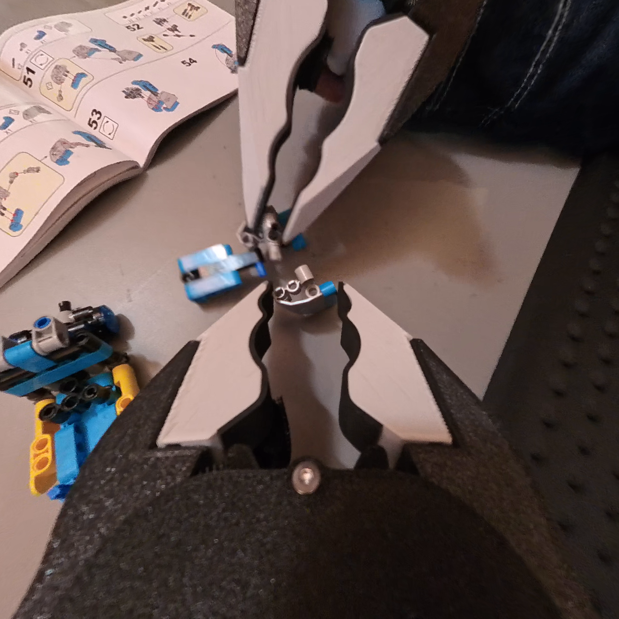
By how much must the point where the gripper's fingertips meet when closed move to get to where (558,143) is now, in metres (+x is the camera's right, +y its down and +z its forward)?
(0.246, -0.149, 0.103)

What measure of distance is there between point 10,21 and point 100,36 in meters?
0.07

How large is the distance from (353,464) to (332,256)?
0.13m

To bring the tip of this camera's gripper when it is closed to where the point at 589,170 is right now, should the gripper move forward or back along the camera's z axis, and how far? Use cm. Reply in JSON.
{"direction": "forward", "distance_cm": 9.6}

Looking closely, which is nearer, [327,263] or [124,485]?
[124,485]

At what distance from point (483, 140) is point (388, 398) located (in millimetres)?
296

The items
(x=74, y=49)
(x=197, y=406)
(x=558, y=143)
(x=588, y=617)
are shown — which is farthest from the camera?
(x=558, y=143)

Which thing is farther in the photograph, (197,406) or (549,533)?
(197,406)

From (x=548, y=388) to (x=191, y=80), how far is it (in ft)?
1.09

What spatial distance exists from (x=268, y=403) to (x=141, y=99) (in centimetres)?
22.7

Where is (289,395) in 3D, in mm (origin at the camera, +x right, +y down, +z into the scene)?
(-12, 50, 151)

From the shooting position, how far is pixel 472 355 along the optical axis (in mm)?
178

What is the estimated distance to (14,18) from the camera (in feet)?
0.65

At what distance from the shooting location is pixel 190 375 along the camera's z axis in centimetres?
7.9

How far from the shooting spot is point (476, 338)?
0.18 meters

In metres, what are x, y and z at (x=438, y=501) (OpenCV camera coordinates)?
(0.024, 0.036, 0.048)

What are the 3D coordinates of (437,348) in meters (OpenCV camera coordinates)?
(0.087, 0.026, 0.176)

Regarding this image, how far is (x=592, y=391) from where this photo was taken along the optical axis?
0.16 m

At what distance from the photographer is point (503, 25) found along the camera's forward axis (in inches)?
6.90

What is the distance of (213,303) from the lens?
160 mm

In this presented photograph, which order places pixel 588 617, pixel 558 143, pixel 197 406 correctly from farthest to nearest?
pixel 558 143, pixel 197 406, pixel 588 617

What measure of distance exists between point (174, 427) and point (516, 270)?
9.96 inches

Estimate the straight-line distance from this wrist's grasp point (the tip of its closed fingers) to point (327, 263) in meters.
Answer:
0.04

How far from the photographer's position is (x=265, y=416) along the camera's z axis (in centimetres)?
7.3

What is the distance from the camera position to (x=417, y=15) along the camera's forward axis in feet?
0.33

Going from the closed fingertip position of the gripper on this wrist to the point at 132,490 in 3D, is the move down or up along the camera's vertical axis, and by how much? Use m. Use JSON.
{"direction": "down", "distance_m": 0.051}
